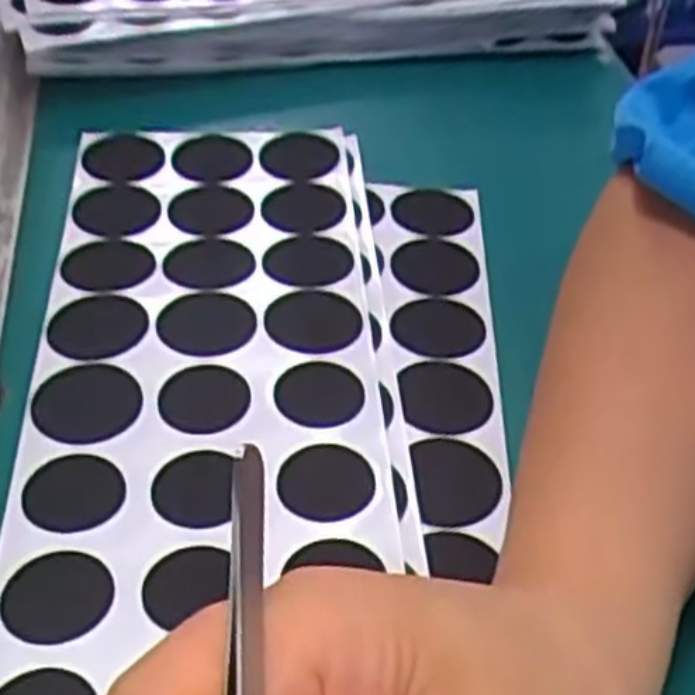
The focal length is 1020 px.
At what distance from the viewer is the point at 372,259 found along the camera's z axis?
0.40 metres

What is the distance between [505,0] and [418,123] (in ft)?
0.26

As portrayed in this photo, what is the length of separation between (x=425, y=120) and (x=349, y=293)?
0.581 feet

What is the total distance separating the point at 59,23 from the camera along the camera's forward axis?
0.49m

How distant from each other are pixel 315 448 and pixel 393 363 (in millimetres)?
50

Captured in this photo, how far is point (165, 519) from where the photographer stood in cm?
30.2

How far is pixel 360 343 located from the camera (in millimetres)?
362

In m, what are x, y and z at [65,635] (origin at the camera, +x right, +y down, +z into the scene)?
(-0.075, 0.076, 0.272)

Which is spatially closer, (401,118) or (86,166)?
(86,166)

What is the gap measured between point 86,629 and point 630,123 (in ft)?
0.72

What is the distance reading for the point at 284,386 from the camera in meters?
0.34

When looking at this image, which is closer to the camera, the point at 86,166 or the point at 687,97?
the point at 687,97

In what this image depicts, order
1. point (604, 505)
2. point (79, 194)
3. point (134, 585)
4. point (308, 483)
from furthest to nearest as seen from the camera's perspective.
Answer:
point (79, 194), point (308, 483), point (134, 585), point (604, 505)

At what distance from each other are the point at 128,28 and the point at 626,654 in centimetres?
38.5

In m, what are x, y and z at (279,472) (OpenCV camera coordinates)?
(-0.021, 0.039, 0.318)

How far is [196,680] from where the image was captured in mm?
170

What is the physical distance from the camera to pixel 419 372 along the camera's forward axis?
358 millimetres

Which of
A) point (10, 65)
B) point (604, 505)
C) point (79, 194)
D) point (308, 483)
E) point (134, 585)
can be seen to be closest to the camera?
point (604, 505)

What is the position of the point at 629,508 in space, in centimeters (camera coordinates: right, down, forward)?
(7.0, 4.0, 25.0)

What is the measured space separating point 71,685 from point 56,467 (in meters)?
0.08

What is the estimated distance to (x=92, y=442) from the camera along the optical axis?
324 mm

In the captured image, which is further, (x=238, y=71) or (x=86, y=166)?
(x=238, y=71)

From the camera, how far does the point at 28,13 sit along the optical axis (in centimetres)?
48.8
